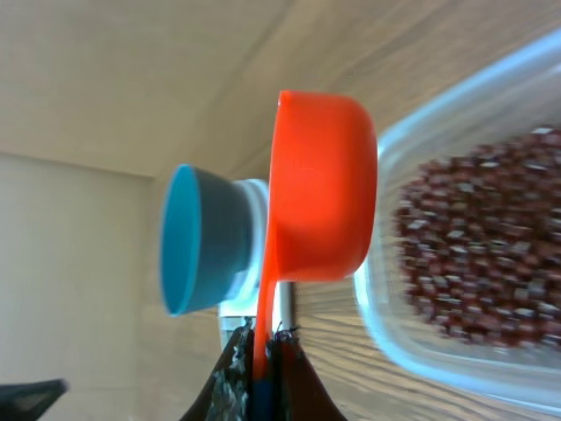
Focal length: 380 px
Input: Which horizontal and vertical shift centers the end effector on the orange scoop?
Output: 0.5 in right and 1.7 in up, roughly.
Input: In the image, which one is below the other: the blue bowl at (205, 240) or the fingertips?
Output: The fingertips appear below the blue bowl at (205, 240) in the image.
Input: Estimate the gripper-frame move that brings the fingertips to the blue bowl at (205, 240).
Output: The gripper should go 2.6 in left, 4.0 in down and 9.3 in forward.
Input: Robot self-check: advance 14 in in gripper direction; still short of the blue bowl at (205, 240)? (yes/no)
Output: no
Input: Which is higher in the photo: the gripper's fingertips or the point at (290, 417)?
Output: The gripper's fingertips are higher in the photo.
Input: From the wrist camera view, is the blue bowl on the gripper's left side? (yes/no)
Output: yes
